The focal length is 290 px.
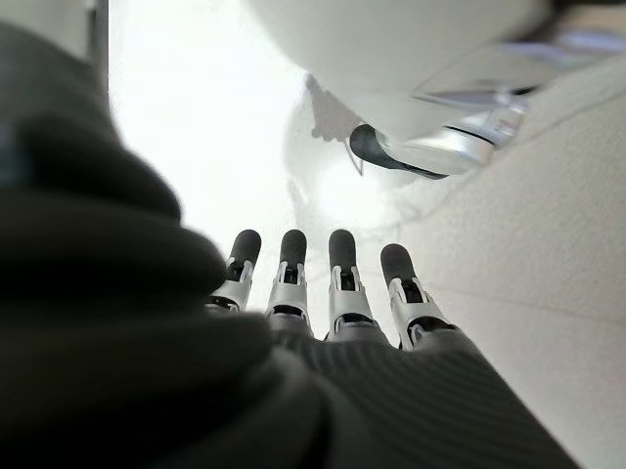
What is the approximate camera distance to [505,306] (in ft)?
1.459

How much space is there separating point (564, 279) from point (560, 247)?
5.2 centimetres

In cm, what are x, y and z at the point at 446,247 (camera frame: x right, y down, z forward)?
(23.8, 1.6, 43.7)

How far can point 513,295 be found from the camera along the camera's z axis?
441 millimetres

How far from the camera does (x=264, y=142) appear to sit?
47.5cm

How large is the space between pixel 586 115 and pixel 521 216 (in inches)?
6.10

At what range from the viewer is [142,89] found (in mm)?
503

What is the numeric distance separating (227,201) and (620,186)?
1.917 feet

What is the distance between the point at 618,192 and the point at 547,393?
1.079 ft

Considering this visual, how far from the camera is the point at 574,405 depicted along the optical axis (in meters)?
0.463

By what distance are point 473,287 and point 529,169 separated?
0.607 ft

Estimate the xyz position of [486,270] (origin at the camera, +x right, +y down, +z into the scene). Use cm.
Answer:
(29.8, 5.0, 43.6)

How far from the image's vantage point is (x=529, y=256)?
0.428 metres

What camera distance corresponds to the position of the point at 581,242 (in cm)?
41.7

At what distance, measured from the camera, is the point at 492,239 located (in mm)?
426

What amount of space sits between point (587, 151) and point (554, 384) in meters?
0.365

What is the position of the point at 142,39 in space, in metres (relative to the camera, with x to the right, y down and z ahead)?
(-0.251, -0.338, 0.490)

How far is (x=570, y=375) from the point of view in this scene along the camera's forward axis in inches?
17.95
